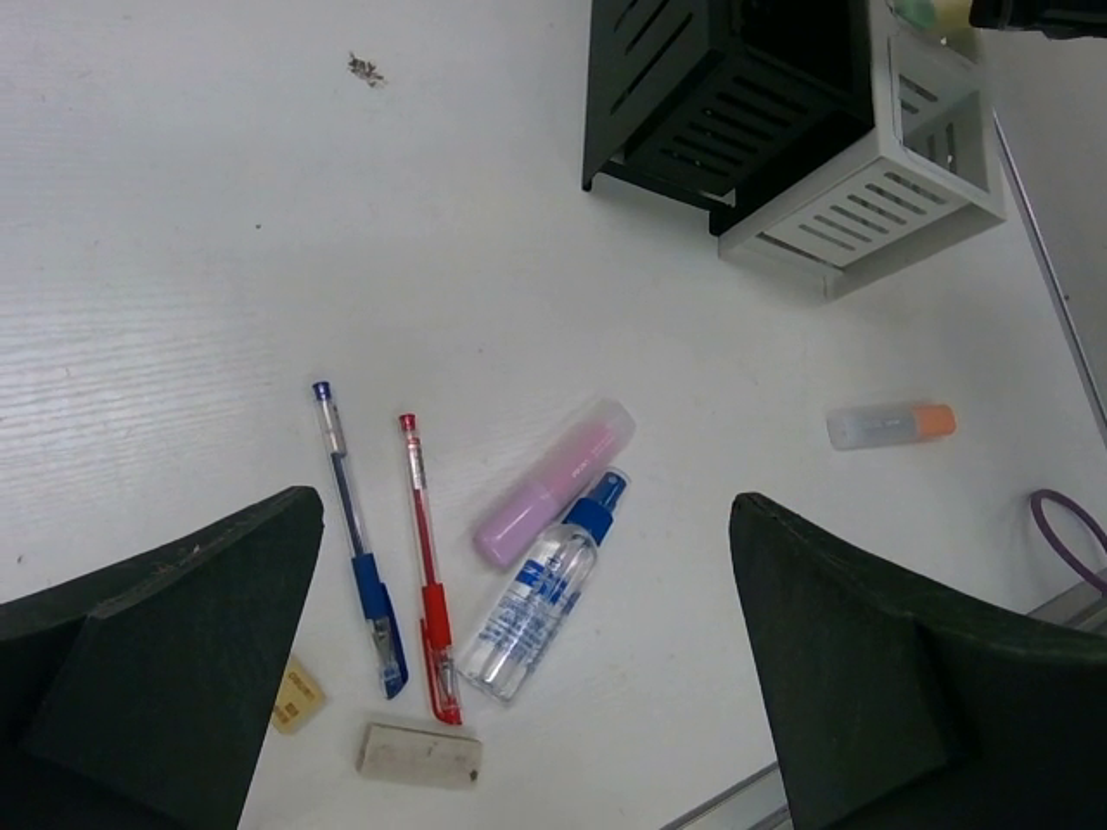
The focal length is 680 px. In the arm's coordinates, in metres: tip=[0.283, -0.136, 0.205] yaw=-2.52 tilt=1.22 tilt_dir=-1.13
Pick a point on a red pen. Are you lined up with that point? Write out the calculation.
Red pen: pixel (436, 618)
Going straight down, the gripper lands at: (357, 565)
Offset right in the image ≈ 0.039 m
Offset up in the image ≈ -0.022 m
Image right, in the arm's axes = (cos(yaw), sin(yaw)) = (cos(-2.52), sin(-2.52)) = (-0.813, -0.582)
Image up, in the arm's axes = (-sin(yaw), cos(yaw)) = (0.582, -0.813)
Move = offset right × image right + offset up × image up = 0.039 × (-0.813, -0.582) + (-0.022) × (0.582, -0.813) = (-0.045, -0.005) m
Goal = tip + move = (0.283, -0.136) + (-0.045, -0.005) = (0.238, -0.141) m
Length of the move = √((-0.045)² + (-0.005)²) = 0.045 m
Lined up (within 0.02 m)? 0.045 ≥ 0.02, so no
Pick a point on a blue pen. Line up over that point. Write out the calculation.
Blue pen: pixel (371, 588)
Going straight down, the gripper lands at: (357, 565)
Offset right in the image ≈ 0.007 m
Offset up in the image ≈ -0.010 m
Image right, in the arm's axes = (cos(yaw), sin(yaw)) = (cos(-2.52), sin(-2.52)) = (-0.813, -0.582)
Image up, in the arm's axes = (-sin(yaw), cos(yaw)) = (0.582, -0.813)
Move = offset right × image right + offset up × image up = 0.007 × (-0.813, -0.582) + (-0.010) × (0.582, -0.813) = (-0.012, 0.004) m
Goal = tip + move = (0.283, -0.136) + (-0.012, 0.004) = (0.271, -0.132) m
Length of the move = √((-0.012)² + 0.004²) = 0.013 m
Already lined up (within 0.02 m)? 0.013 < 0.02, so yes
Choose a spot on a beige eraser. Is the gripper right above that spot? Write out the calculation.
Beige eraser: pixel (301, 699)
Going straight down, the gripper lands at: (357, 565)
Offset right in the image ≈ -0.019 m
Offset up in the image ≈ -0.055 m
Image right, in the arm's axes = (cos(yaw), sin(yaw)) = (cos(-2.52), sin(-2.52)) = (-0.813, -0.582)
Image up, in the arm's axes = (-sin(yaw), cos(yaw)) = (0.582, -0.813)
Move = offset right × image right + offset up × image up = -0.019 × (-0.813, -0.582) + (-0.055) × (0.582, -0.813) = (-0.017, 0.056) m
Goal = tip + move = (0.283, -0.136) + (-0.017, 0.056) = (0.266, -0.080) m
Length of the move = √((-0.017)² + 0.056²) = 0.059 m
Lined up (within 0.02 m)? 0.059 ≥ 0.02, so no
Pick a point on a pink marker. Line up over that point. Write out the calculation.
Pink marker: pixel (597, 440)
Going straight down, the gripper lands at: (357, 565)
Offset right in the image ≈ 0.119 m
Offset up in the image ≈ 0.072 m
Image right, in the arm's axes = (cos(yaw), sin(yaw)) = (cos(-2.52), sin(-2.52)) = (-0.813, -0.582)
Image up, in the arm's axes = (-sin(yaw), cos(yaw)) = (0.582, -0.813)
Move = offset right × image right + offset up × image up = 0.119 × (-0.813, -0.582) + 0.072 × (0.582, -0.813) = (-0.055, -0.128) m
Goal = tip + move = (0.283, -0.136) + (-0.055, -0.128) = (0.228, -0.264) m
Length of the move = √((-0.055)² + (-0.128)²) = 0.139 m
Already lined up (within 0.02 m)? 0.139 ≥ 0.02, so no
